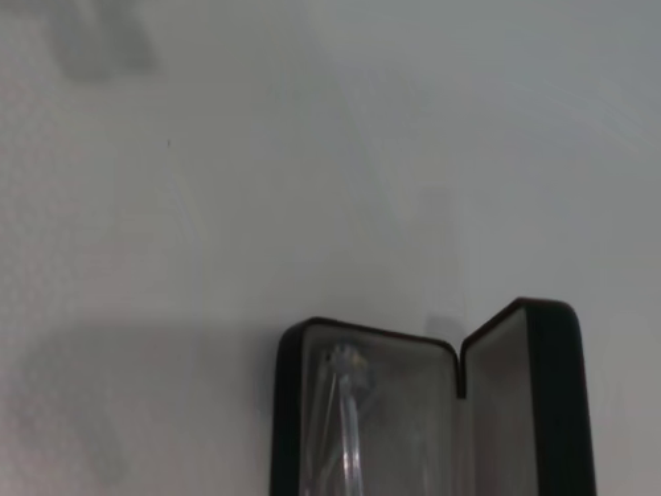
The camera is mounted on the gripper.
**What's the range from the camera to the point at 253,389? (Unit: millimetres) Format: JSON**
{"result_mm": 253}

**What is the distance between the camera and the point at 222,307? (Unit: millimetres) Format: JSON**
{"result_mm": 255}

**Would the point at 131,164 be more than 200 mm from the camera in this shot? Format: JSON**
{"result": true}

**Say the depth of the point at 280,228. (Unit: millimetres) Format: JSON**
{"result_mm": 275}

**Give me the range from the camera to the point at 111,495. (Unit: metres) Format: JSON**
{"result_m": 0.223}

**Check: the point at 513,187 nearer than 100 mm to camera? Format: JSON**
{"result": false}

